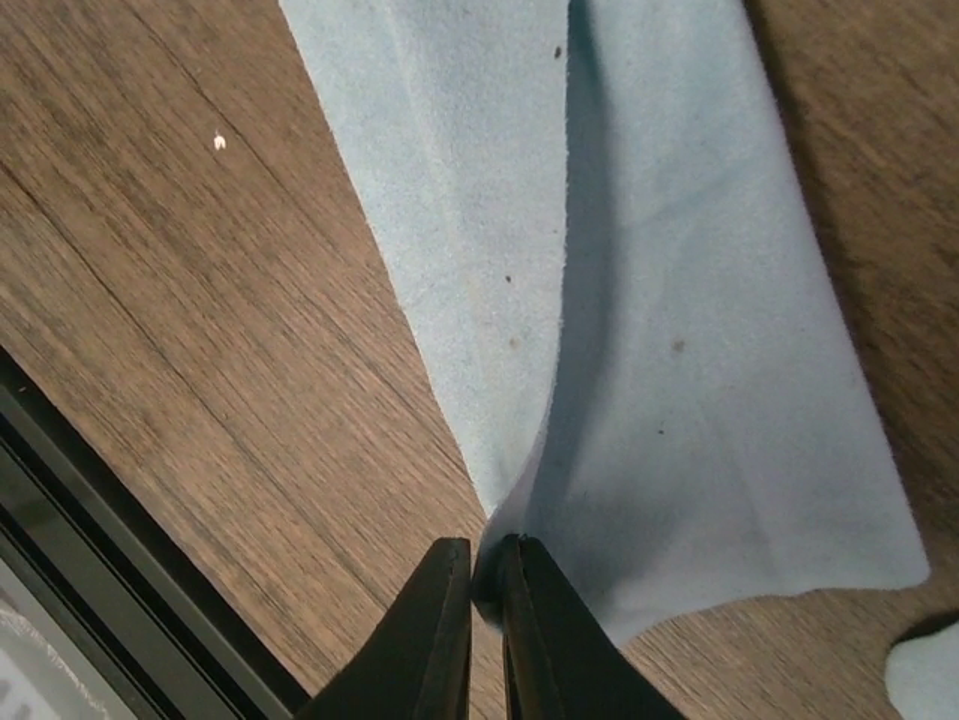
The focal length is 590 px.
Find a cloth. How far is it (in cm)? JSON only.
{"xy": [571, 171], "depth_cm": 8.3}
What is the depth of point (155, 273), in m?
0.125
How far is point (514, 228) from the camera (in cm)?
8.8
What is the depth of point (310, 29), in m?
0.096
